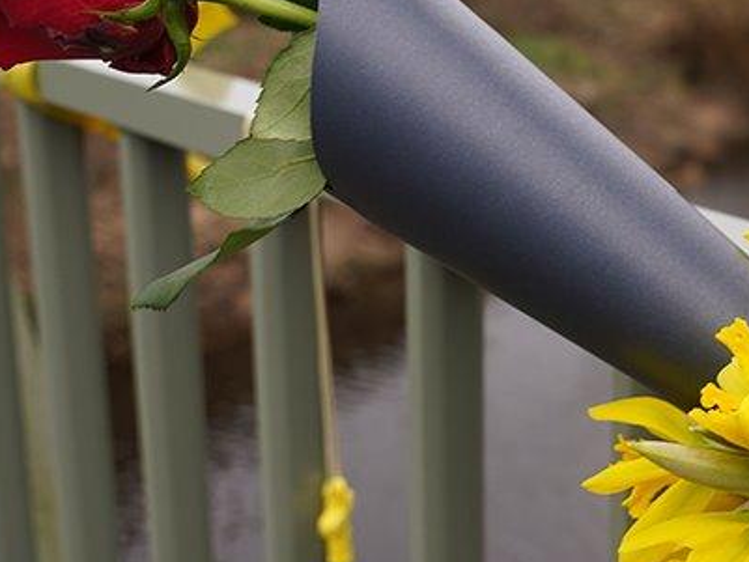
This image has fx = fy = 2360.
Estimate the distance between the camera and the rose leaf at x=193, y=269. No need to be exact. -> ~92 centimetres.
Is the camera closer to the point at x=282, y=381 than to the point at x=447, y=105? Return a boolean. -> False
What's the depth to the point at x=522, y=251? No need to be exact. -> ~95 centimetres.
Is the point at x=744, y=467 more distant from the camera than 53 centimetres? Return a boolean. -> True
